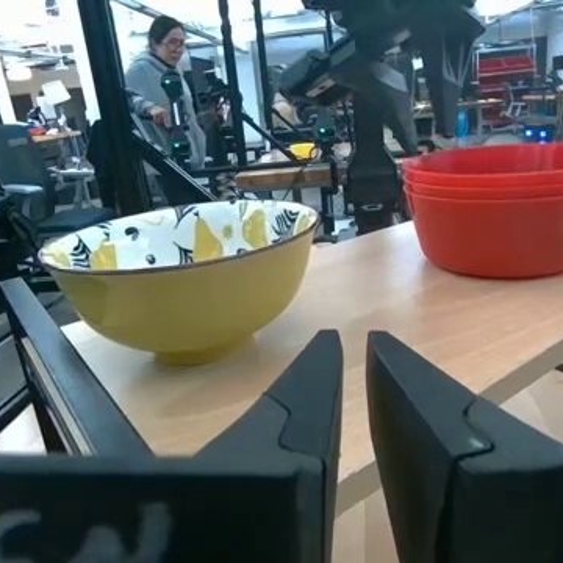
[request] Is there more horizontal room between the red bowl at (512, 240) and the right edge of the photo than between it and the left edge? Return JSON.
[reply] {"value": "no"}
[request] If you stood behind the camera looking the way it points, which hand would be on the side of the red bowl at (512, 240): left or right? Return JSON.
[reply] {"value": "right"}
